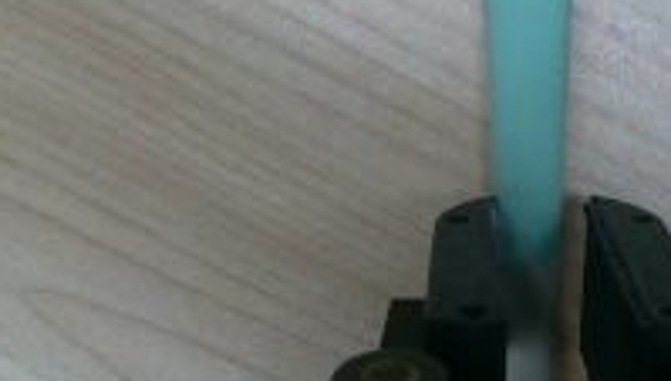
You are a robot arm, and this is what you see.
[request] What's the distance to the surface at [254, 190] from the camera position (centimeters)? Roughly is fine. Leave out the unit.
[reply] 12
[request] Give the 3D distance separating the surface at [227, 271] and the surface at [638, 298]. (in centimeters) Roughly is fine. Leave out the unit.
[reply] 7
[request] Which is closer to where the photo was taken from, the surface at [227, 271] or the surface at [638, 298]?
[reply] surface at [638, 298]
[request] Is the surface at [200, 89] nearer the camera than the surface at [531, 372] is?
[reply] No
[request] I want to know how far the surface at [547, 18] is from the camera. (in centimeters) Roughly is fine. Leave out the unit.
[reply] 9
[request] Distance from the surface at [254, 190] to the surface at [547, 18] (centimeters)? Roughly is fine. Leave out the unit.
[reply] 5
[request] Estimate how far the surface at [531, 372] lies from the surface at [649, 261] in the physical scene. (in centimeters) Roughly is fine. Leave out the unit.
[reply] 3
